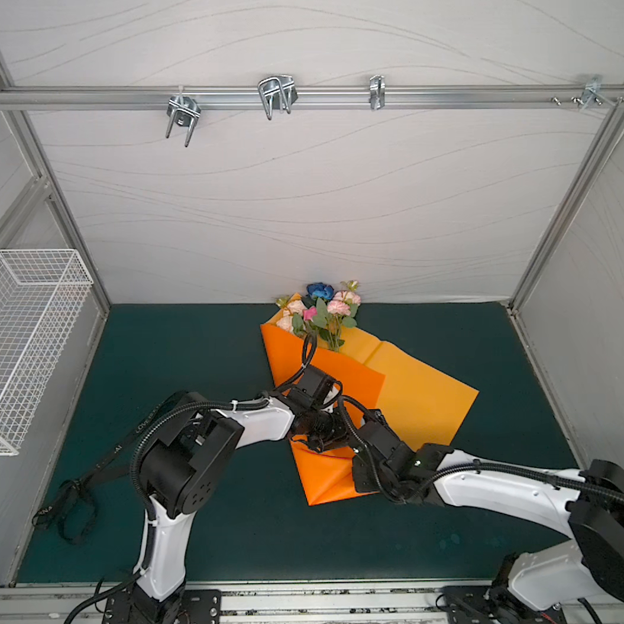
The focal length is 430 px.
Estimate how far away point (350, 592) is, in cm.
78.6
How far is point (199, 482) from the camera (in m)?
0.512
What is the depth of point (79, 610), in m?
0.660
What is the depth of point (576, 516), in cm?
45.0
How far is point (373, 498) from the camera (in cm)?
87.8
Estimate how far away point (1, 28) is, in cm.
76.1
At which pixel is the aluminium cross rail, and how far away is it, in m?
(8, 97), 0.802 m
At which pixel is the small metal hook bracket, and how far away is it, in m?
(377, 98), 0.798 m
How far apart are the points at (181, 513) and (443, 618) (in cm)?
53.3
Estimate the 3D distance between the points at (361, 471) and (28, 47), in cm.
97.9
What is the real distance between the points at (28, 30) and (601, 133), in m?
1.120
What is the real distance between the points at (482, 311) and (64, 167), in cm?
113.2
